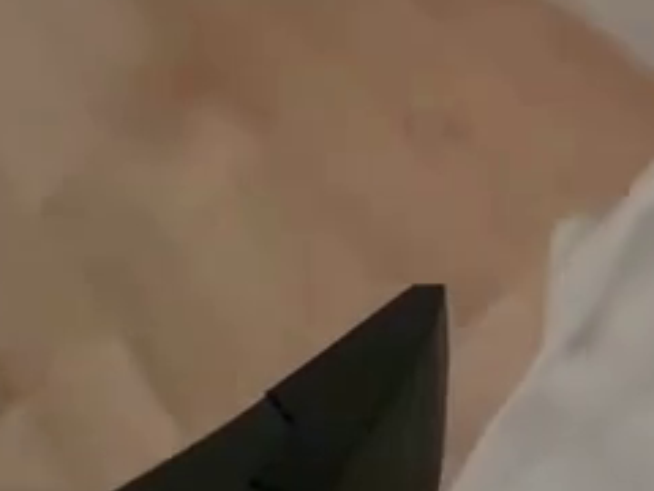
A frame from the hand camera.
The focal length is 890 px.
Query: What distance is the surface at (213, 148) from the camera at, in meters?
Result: 0.375 m
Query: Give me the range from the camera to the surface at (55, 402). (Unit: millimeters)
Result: 366 mm
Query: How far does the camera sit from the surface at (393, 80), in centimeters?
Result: 34.9 cm
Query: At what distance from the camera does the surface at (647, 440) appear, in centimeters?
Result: 25.2 cm
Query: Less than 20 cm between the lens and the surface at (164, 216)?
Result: No
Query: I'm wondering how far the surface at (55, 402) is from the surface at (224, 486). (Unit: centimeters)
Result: 31.9 cm
